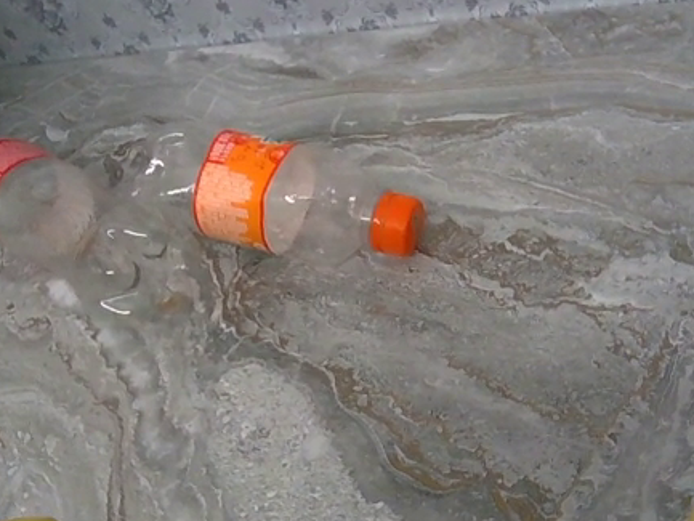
The vector from the red-labelled bottle at (15, 193) to the orange-labelled bottle at (279, 196) has a length of 6.0 inches.
Going straight from the point at (635, 90) to the point at (92, 425) covers 13.6 inches.
The depth of the point at (337, 508) is 9.7 inches.
The image puts the orange-labelled bottle at (279, 196) at a depth of 12.2 inches.
